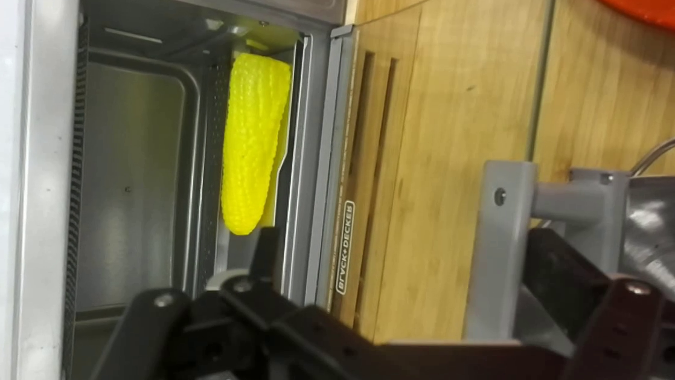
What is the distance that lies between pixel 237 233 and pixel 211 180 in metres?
0.094

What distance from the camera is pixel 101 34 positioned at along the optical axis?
0.368 meters

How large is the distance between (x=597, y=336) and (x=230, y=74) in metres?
0.363

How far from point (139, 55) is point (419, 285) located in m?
0.358

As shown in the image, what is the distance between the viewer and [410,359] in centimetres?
8.5

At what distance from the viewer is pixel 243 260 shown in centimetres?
40.9

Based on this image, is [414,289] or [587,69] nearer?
[587,69]

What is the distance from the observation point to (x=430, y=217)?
31.8cm

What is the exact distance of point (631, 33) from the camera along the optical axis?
224 millimetres

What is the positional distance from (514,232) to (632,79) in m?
0.119

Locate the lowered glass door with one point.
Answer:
[462,132]

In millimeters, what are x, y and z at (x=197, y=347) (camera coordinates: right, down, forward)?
(-35, 39, 109)

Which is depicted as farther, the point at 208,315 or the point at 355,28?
the point at 355,28

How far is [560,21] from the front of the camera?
252mm

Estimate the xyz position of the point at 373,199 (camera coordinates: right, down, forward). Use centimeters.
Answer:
(2.9, 0.7, 36.6)

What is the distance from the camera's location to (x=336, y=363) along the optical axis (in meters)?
0.082

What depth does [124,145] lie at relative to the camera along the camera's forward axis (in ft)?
1.580

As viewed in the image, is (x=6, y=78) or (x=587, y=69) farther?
(x=6, y=78)
